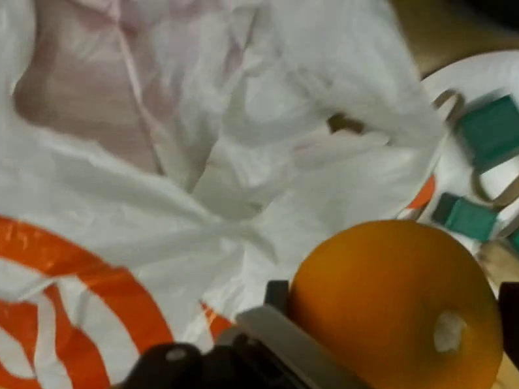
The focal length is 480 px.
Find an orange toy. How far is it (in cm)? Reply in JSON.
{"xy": [386, 313], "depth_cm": 14.3}
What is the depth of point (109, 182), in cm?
28.1
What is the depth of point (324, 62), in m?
0.290
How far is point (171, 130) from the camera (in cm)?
34.4
